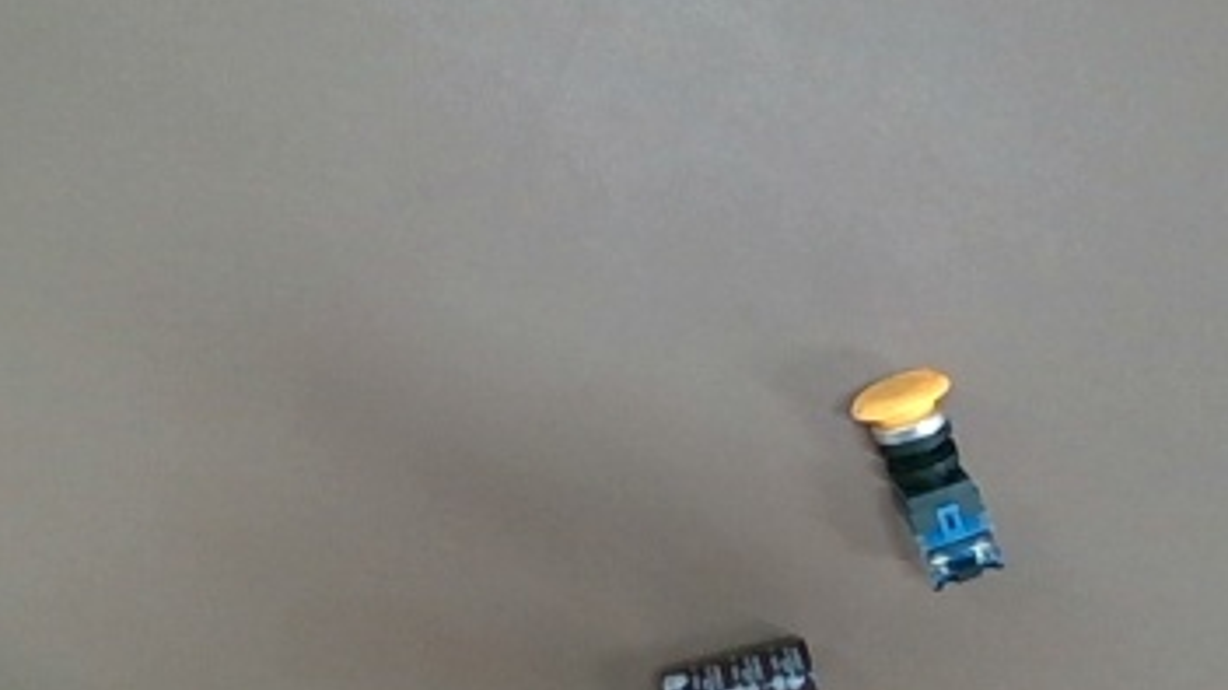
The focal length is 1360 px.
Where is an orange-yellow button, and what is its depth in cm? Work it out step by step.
Position in the image: (900, 401)
Edge pixels: (855, 416), (948, 385)
Size in pixels = sqrt((948 - 855)**2 + (416 - 385)**2) = 98 px
Actual size ~ 3.7 cm
Depth = focal length * actual size / size in pixels = 1360 * 3.7 / 98 = 51.3 cm
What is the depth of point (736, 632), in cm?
56.4
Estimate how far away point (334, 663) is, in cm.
57.4
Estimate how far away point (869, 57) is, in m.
0.533
